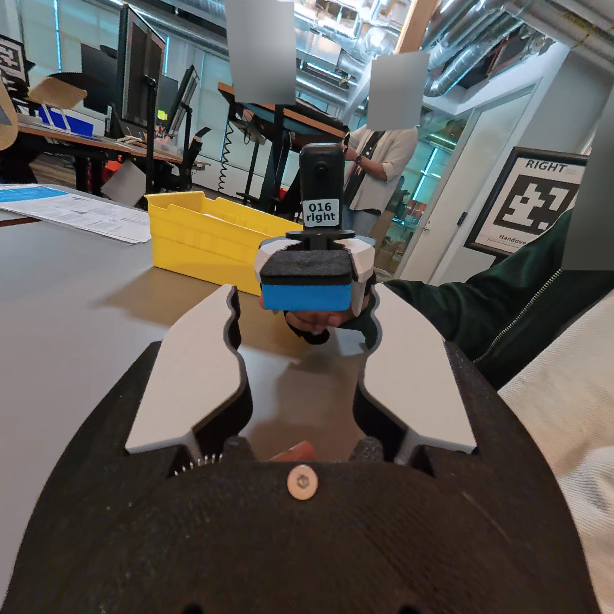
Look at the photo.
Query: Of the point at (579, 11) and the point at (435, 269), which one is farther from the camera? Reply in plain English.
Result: Of the two, the point at (435, 269) and the point at (579, 11), the farther is the point at (435, 269).
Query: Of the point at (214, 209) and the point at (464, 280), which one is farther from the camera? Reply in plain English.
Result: Of the two, the point at (464, 280) and the point at (214, 209), the farther is the point at (464, 280).
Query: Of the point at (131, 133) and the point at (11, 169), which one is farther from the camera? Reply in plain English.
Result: Of the two, the point at (11, 169) and the point at (131, 133), the farther is the point at (131, 133).
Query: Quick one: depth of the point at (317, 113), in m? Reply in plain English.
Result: From the lens, the point at (317, 113) is about 1.49 meters away.
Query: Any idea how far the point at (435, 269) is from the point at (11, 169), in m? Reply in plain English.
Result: The distance of the point at (435, 269) from the point at (11, 169) is about 4.05 meters.
